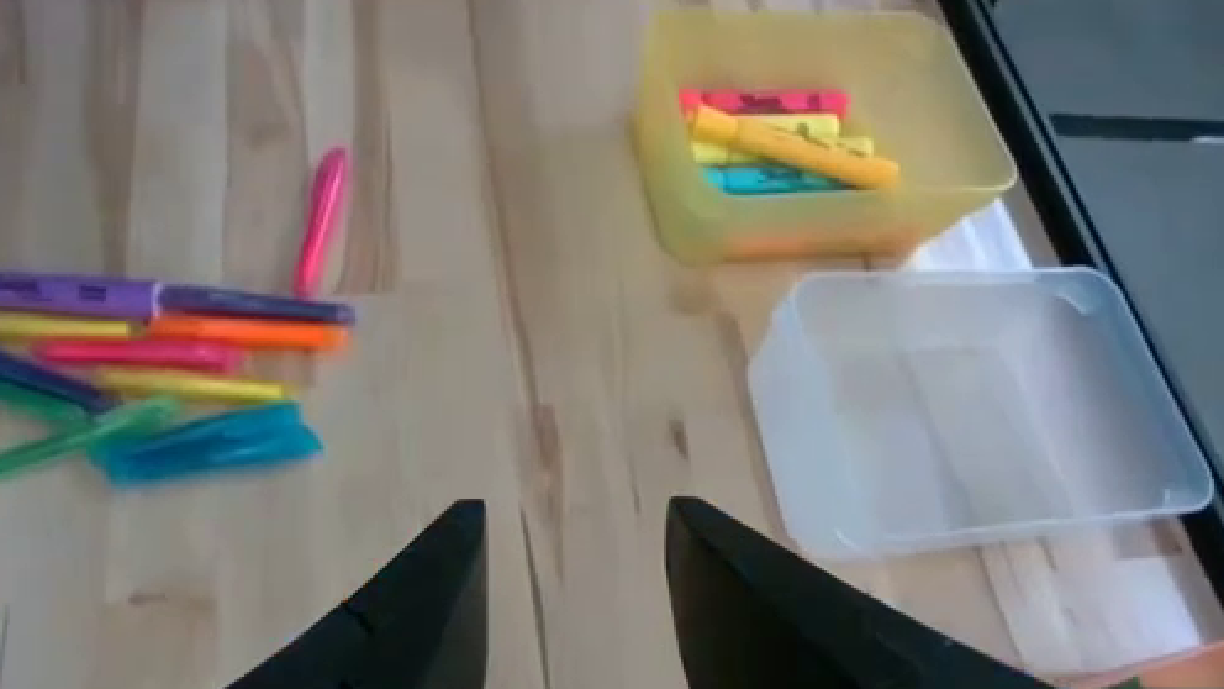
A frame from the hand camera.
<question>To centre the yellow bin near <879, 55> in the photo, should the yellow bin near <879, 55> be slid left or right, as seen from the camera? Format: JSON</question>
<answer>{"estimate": "left"}</answer>
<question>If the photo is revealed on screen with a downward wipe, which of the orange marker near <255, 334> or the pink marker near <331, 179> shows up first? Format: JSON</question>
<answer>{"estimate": "the pink marker"}</answer>
